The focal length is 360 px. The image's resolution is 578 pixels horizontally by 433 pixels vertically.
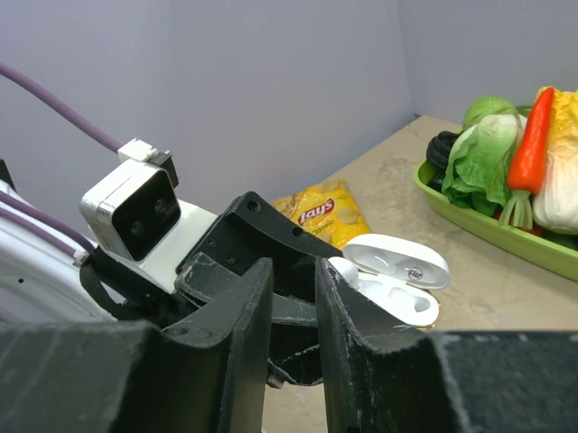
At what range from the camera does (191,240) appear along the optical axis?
0.693ft

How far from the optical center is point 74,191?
649 mm

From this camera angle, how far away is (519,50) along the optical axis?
0.62 metres

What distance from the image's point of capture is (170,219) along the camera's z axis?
205 mm

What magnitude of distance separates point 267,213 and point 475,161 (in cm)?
38.9

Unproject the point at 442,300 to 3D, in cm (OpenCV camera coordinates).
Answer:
(21.5, 11.6, 52.2)

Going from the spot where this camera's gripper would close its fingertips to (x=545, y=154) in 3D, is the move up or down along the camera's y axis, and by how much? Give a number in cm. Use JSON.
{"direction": "up", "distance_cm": 10.6}

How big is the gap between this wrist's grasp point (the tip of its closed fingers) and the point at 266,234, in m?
0.06

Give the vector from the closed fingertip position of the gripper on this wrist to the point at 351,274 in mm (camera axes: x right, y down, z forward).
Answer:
(29, 8, 25)

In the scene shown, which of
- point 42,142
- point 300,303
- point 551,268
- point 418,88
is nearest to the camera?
point 300,303

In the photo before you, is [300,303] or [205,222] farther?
[205,222]

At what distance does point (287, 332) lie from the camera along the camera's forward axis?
0.18 m

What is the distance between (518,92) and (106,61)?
0.74 m

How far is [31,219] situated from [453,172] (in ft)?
1.65

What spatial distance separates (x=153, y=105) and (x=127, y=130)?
0.214 ft

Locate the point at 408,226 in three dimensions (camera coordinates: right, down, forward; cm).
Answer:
(20.6, 0.9, 65.1)

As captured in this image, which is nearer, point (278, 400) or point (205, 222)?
point (205, 222)

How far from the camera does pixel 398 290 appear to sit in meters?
0.17

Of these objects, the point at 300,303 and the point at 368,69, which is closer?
the point at 300,303

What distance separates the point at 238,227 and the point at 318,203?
547 millimetres

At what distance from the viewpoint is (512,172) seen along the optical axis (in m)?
0.47

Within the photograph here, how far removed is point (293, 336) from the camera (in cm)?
18.5

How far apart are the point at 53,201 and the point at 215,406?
0.72m

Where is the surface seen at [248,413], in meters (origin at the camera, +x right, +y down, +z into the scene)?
(-0.011, 0.046, 0.085)

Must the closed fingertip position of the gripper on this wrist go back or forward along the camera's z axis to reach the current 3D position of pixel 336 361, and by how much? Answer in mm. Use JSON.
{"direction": "back", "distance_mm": 69}

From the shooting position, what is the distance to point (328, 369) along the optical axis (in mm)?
98

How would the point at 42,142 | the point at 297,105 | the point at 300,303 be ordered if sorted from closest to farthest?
the point at 300,303 → the point at 42,142 → the point at 297,105
